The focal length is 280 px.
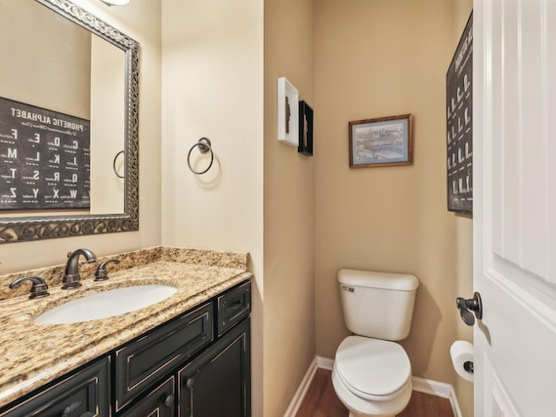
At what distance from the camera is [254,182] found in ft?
4.21

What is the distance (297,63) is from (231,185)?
933mm

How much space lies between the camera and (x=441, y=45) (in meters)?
1.71

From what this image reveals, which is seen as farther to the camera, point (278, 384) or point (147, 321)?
point (278, 384)

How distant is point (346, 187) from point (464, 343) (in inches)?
47.9

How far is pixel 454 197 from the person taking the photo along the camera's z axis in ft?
4.38

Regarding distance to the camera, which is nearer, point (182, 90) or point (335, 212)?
point (182, 90)

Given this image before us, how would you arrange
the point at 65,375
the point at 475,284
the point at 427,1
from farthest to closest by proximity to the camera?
1. the point at 427,1
2. the point at 475,284
3. the point at 65,375

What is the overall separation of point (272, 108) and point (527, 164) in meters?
1.08

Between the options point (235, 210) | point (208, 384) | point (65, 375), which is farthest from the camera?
point (235, 210)

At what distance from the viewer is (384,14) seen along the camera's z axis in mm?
1861

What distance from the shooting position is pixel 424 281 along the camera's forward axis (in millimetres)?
1772

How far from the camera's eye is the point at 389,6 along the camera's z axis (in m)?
1.85

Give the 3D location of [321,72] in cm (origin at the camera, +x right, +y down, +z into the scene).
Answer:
(33, -101, 204)

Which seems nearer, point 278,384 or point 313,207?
point 278,384

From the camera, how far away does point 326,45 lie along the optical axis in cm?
203

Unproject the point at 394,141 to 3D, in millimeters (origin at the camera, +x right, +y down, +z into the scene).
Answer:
(779, -450, 1827)

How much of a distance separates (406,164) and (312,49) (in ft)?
3.56

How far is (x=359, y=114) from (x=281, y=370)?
1693mm

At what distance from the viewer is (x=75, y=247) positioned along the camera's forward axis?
1.15m

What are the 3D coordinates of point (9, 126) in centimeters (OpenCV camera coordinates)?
(-90, -28, 96)

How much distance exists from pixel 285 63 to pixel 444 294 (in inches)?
66.5

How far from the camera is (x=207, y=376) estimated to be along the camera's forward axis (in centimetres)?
101
